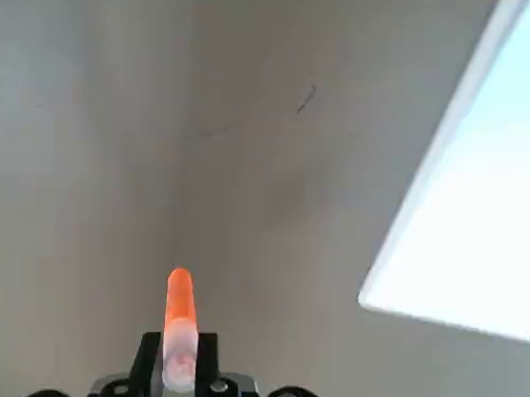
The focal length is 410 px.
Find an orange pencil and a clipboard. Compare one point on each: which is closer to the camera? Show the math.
Orange pencil: at (179, 306), depth ≈ 17.6 cm
Clipboard: at (467, 207), depth ≈ 28.9 cm
Compare the depths: 17.6 < 28.9
Closer: orange pencil
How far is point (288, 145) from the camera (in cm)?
28.7
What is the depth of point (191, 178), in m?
0.313
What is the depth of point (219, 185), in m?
0.313
